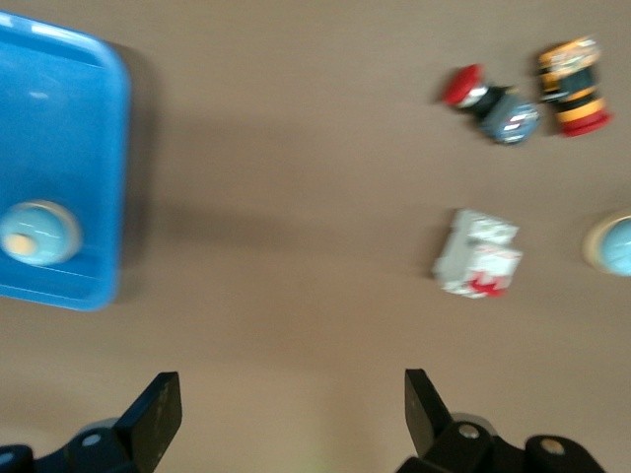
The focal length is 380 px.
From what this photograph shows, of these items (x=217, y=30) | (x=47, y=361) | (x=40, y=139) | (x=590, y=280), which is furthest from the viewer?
(x=47, y=361)

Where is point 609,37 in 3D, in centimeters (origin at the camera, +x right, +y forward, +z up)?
(25.6, 33.3, 17.6)

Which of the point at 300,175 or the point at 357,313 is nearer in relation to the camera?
the point at 300,175

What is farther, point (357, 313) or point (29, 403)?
point (29, 403)

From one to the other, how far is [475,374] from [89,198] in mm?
474

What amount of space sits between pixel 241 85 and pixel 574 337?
45.9 centimetres

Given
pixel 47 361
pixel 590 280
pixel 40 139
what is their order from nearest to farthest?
pixel 40 139
pixel 590 280
pixel 47 361

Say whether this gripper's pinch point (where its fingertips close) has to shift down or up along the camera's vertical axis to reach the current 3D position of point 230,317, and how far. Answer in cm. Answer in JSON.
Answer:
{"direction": "down", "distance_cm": 3.0}

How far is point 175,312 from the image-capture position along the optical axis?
0.43 m

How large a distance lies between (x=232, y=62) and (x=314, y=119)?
0.289ft

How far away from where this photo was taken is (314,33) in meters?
0.33

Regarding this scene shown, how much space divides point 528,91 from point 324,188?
0.21 m

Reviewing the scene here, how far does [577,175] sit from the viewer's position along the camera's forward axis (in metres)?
0.38

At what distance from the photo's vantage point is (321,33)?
0.33 meters

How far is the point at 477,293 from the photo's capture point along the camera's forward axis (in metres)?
0.35

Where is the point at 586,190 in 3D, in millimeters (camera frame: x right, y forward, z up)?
(271, 382, 48)

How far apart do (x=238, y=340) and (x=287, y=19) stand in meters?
0.33

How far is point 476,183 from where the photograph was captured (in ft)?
1.24

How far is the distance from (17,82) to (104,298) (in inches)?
8.37

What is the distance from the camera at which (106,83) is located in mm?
341

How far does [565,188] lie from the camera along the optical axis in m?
0.38

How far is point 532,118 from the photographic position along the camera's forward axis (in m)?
0.33

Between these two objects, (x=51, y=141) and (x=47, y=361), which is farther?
(x=47, y=361)

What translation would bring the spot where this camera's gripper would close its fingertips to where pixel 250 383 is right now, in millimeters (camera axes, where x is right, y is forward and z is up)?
(-70, 298, -117)

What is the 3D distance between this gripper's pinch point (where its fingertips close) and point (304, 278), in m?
0.25

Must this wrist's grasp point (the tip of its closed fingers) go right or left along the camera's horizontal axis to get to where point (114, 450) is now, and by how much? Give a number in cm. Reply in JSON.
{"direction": "left", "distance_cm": 4.2}

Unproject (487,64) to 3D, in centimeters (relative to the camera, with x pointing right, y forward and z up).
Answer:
(15.3, 34.0, 15.6)
